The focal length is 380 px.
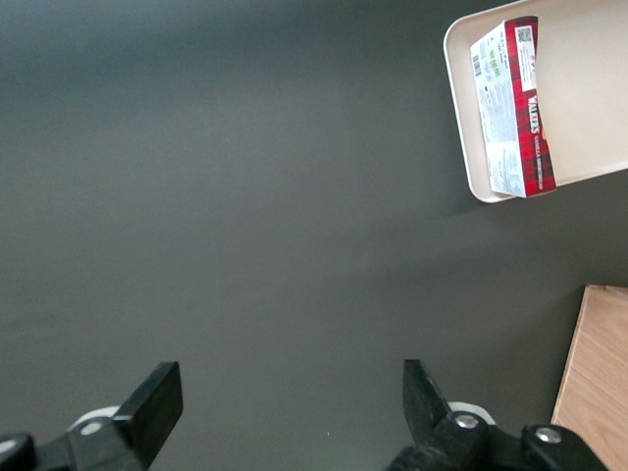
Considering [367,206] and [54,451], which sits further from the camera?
[367,206]

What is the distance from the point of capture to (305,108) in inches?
22.03

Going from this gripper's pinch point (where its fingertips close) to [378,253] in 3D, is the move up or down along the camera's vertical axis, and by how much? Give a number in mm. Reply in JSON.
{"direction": "up", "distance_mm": 32}

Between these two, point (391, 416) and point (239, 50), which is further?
point (391, 416)

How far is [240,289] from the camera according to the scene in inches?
24.12

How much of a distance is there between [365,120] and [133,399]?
0.513 meters

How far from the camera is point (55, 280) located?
2.027 ft

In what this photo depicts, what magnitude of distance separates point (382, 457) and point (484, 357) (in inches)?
9.85

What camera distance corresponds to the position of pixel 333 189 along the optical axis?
580mm

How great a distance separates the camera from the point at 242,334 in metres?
0.626

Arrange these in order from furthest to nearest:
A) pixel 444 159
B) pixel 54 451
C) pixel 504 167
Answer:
1. pixel 444 159
2. pixel 504 167
3. pixel 54 451

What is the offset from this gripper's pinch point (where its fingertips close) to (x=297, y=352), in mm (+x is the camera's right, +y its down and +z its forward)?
(-19, 133, 465)

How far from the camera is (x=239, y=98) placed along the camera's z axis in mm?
559

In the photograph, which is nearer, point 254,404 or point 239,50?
point 239,50

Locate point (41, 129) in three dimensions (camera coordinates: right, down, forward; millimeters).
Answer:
(-417, -169, 573)

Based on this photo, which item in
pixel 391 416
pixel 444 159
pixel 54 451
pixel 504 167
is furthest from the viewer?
pixel 391 416

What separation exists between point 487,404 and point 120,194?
0.689 metres

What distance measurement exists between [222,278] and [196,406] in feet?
0.777

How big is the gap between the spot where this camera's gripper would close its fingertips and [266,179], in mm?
446

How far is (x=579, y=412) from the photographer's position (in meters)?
0.578

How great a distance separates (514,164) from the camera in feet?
1.630

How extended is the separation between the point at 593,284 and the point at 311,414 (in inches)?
19.83

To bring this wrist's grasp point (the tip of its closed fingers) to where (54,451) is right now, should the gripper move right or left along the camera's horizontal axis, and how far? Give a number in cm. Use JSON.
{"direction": "left", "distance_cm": 5.8}

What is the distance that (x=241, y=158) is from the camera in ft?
1.886

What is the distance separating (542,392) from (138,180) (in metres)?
0.740

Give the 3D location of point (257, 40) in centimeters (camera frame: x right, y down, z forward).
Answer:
(-8.5, -28.7, 54.3)

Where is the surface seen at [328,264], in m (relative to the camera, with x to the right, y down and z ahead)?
(0.018, 0.037, 0.601)
